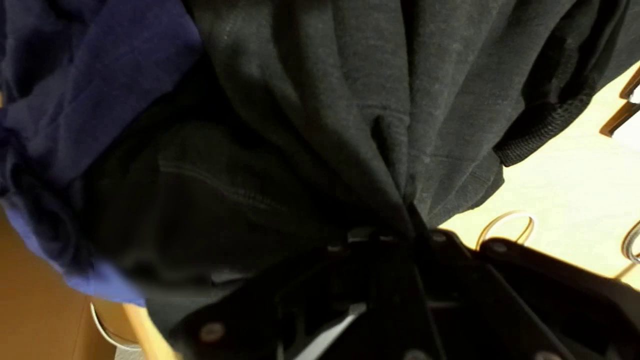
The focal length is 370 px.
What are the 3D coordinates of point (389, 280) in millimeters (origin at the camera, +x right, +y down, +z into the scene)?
(17, 26, 96)

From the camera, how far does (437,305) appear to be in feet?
0.322

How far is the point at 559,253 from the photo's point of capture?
0.502m

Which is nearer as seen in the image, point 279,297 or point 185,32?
point 279,297

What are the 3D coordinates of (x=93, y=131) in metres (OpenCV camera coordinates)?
(-0.120, -0.026, 0.192)

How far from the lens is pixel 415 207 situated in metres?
0.151

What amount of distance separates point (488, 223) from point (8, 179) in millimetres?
449

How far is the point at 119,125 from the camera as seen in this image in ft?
0.625

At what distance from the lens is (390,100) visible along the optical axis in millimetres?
146

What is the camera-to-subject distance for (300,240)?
0.517 feet

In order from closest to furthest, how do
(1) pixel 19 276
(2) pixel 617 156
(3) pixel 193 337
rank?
(3) pixel 193 337 → (2) pixel 617 156 → (1) pixel 19 276

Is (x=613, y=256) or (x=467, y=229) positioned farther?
(x=613, y=256)

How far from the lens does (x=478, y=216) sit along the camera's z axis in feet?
1.425

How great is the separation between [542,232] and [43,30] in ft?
1.723

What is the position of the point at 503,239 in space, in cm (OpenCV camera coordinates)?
(6.0, 2.0, 12.3)

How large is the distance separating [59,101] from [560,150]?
0.423 meters

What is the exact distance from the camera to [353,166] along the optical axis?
0.459ft

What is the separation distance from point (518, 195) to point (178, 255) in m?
0.378

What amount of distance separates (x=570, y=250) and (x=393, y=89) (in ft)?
1.596

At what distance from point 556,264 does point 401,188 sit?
0.056m

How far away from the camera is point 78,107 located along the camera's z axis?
0.185 metres

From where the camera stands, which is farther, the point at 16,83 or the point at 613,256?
the point at 613,256

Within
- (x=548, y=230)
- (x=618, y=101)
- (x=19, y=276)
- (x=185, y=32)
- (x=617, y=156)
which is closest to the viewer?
(x=185, y=32)
